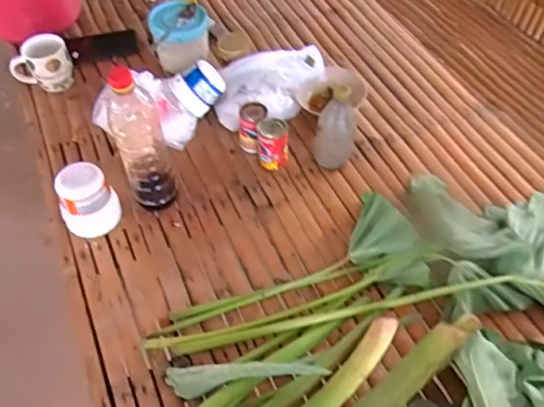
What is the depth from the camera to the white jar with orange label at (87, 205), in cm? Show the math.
Edges: (75, 162), (99, 236)
Real span parallel to the image plane ≈ 13.1 cm
Span in the image = √((99 - 75)² + (236 - 162)²) = 78 px
Focal length ≈ 520 px
Depth = focal length · real span / span in the image = 520 · 13.1 / 78 = 87.3 cm
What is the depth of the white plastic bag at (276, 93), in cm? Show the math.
Edges: (219, 98), (317, 75)
Real span parallel to the image plane ≈ 20.1 cm
Span in the image = √((317 - 219)² + (98 - 75)²) = 101 px
Depth = focal length · real span / span in the image = 520 · 20.1 / 101 = 103.5 cm
